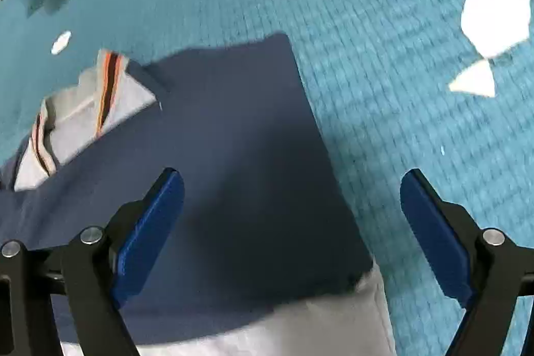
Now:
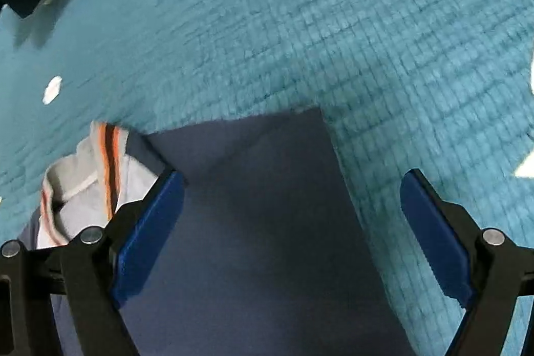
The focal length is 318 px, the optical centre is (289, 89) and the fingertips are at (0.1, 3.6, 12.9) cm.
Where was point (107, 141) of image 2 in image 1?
[110, 65]
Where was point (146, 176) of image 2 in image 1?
[140, 90]
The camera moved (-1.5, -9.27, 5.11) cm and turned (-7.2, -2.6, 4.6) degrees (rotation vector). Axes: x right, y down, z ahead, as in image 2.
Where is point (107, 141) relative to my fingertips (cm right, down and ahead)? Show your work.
Match in image 1: (110, 65)
Lens distortion: too large to triangulate
Depth by eye ~ 24.3 cm
Right of the camera ~ -15.9 cm
Down from the camera ~ 4.5 cm
Offset = (right, down, depth) - fingertips = (-15.9, 4.5, 24.3) - (0.1, 3.6, 12.9) = (-16.0, 0.9, 11.4) cm
Would closing now pinch that exact spot? no
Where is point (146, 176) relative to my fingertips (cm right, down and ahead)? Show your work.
Match in image 1: (140, 90)
Lens distortion: too large to triangulate
Depth by eye ~ 23.0 cm
Right of the camera ~ -11.5 cm
Down from the camera ~ 7.0 cm
Offset = (right, down, depth) - fingertips = (-11.5, 7.0, 23.0) - (0.1, 3.6, 12.9) = (-11.6, 3.4, 10.1) cm
Would closing now pinch that exact spot? no
